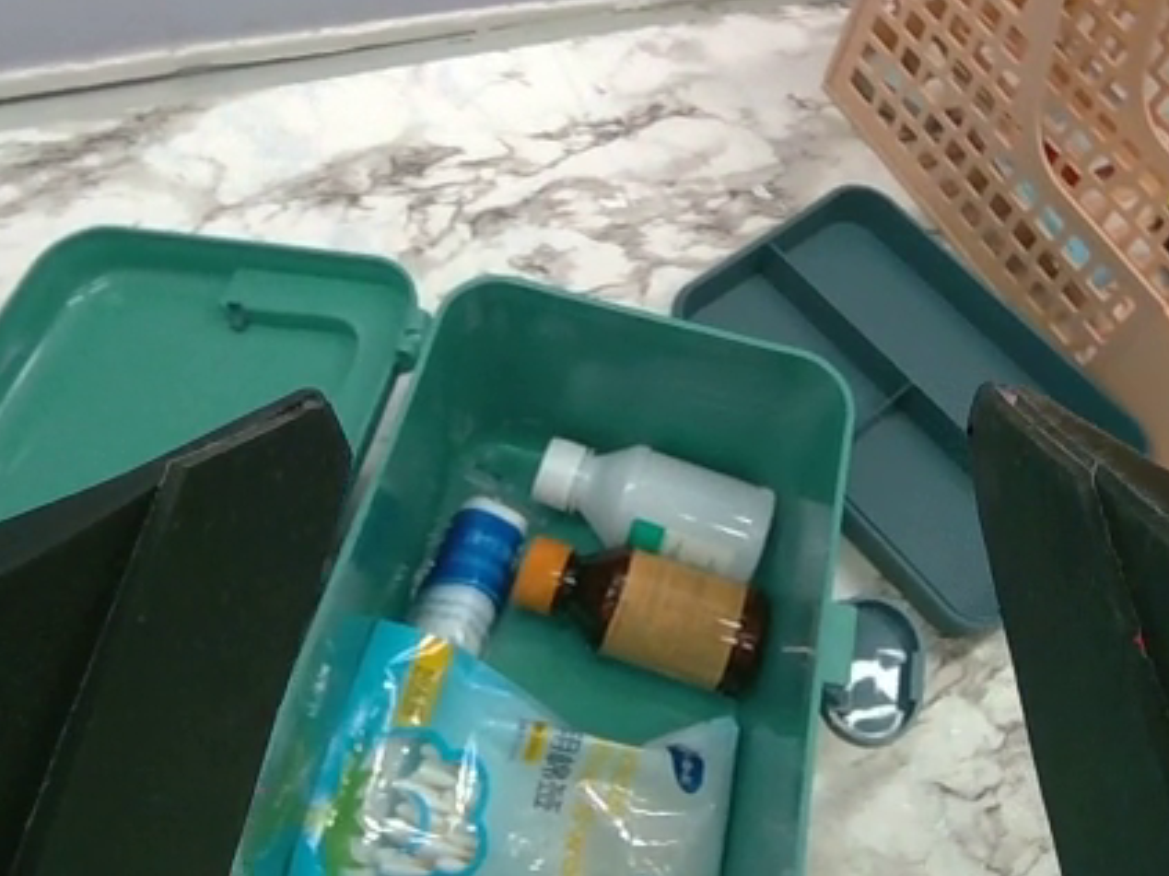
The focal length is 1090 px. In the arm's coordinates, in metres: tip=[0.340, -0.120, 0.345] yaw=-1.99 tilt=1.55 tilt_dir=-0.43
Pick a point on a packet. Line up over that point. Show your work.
Packet: at (460, 800)
Spot straight below the gripper: (528, 846)
Offset right in the image ~ -0.025 m
Offset up in the image ~ 0.012 m
Image right, in the arm's axes = (cos(yaw), sin(yaw)) = (cos(-1.99), sin(-1.99)) = (-0.407, -0.913)
Image up, in the arm's axes = (-sin(yaw), cos(yaw)) = (0.913, -0.407)
Move = offset right * image right + offset up * image up = -0.025 * (-0.407, -0.913) + 0.012 * (0.913, -0.407) = (0.021, 0.018) m
Target = tip + move = (0.340, -0.120) + (0.021, 0.018) = (0.361, -0.102) m
Distance to move = sqrt(0.021**2 + 0.018**2) = 0.028 m
Lined up already (within 0.02 m)? 0.028 >= 0.02, so no
